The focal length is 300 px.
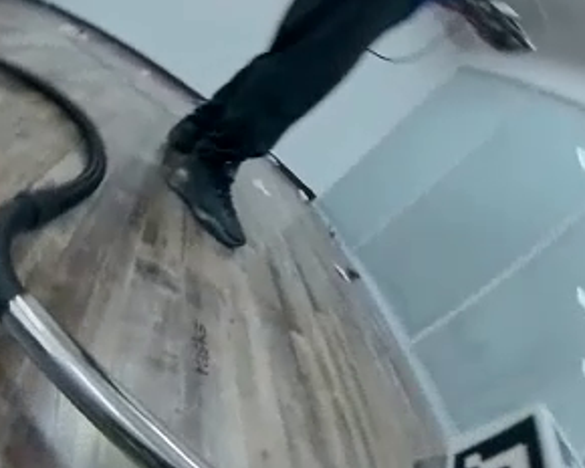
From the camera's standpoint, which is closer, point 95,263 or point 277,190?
point 95,263

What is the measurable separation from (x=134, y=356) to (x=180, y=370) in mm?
68

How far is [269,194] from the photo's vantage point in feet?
6.340

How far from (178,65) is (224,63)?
0.442m

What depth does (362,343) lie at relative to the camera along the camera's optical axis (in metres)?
1.212

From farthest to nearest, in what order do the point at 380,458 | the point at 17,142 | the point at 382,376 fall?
1. the point at 382,376
2. the point at 380,458
3. the point at 17,142

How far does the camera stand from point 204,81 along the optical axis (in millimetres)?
3050

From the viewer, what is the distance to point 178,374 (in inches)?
13.04

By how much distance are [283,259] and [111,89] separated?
1011 mm

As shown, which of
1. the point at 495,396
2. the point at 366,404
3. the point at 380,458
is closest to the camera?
the point at 380,458

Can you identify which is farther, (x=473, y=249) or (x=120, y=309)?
(x=473, y=249)

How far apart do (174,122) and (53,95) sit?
0.875 meters

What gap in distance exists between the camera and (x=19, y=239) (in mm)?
289

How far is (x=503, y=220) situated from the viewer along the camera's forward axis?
2.130 m

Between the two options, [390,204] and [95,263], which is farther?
[390,204]

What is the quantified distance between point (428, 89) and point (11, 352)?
167.50 inches

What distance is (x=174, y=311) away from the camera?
42.0 cm

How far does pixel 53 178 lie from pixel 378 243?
2.629 meters

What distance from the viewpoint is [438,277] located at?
2.212m

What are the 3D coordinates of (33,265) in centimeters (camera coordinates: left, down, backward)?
(29.1, 1.6, -27.8)

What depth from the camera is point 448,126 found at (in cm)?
304.8

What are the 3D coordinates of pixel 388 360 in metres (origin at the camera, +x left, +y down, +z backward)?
(-0.494, 0.592, -1.434)

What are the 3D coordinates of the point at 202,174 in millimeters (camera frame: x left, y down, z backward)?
(232, -166, -824)
